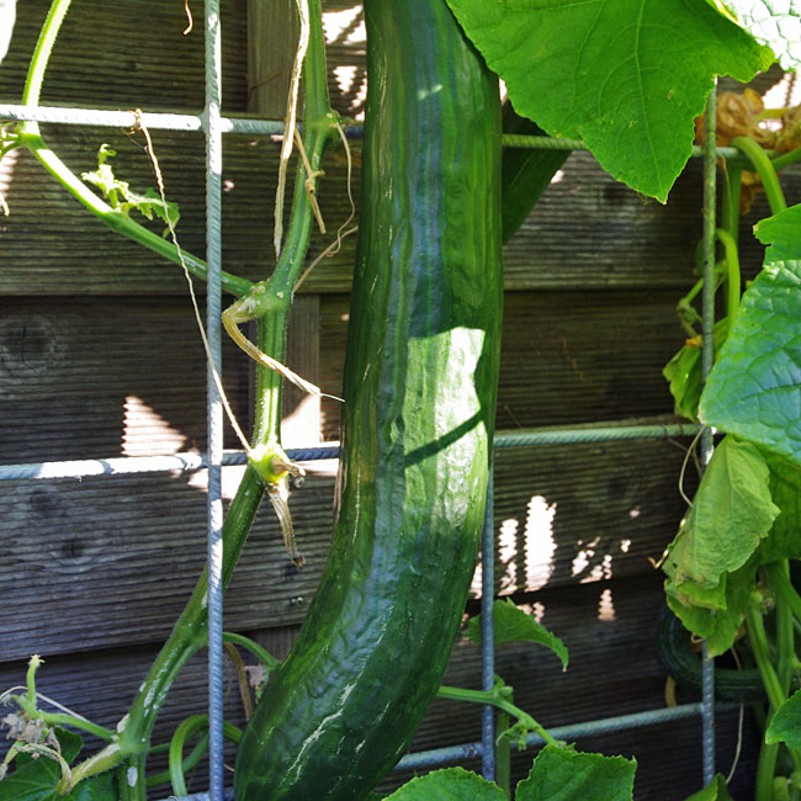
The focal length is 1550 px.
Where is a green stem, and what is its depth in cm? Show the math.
Pixel: (174, 651)
Edge pixels: (122, 799), (260, 481)
Size in the image = sqrt((260 - 122)^2 + (799 - 481)^2) = 347 px
True size ≈ 15.5 cm
Distance = focal length * true size / size in the image = 1550 * 15.5 / 347 = 69.2 cm
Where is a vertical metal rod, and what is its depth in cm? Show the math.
Pixel: (706, 433)
Edge pixels: (706, 783), (711, 93)
Size in the image = sqrt((711 - 706)^2 + (783 - 93)^2) = 690 px
True size ≈ 36.0 cm
Distance = focal length * true size / size in the image = 1550 * 36.0 / 690 = 80.9 cm
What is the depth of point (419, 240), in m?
0.67
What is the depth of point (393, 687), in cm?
67.1
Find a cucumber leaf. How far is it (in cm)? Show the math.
Pixel: (722, 521)
Edge pixels: (690, 594), (756, 446)
Size in the image = sqrt((756 - 690)^2 + (594 - 446)^2) = 162 px
True size ≈ 7.7 cm
Distance = focal length * true size / size in the image = 1550 * 7.7 / 162 = 73.7 cm
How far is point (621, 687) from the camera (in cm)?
94.4
